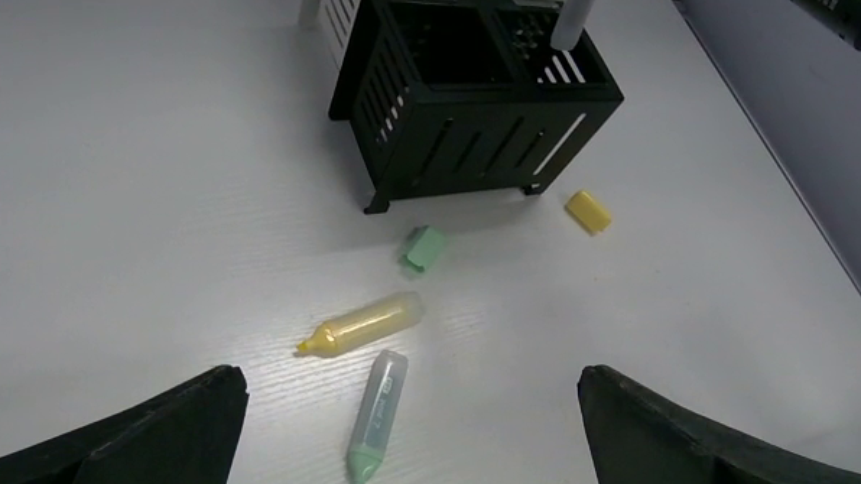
To separate the pale green marker @ (x=376, y=422) from the yellow cap @ (x=588, y=211) by inserting the gripper between them, on which side of the yellow cap @ (x=588, y=211) does it enter in the image, right or left? Answer: left
If a sideways scanning beam hits the yellow cap @ (x=588, y=211) after the green cap @ (x=423, y=247), is it travelling toward the left or right? Answer: right
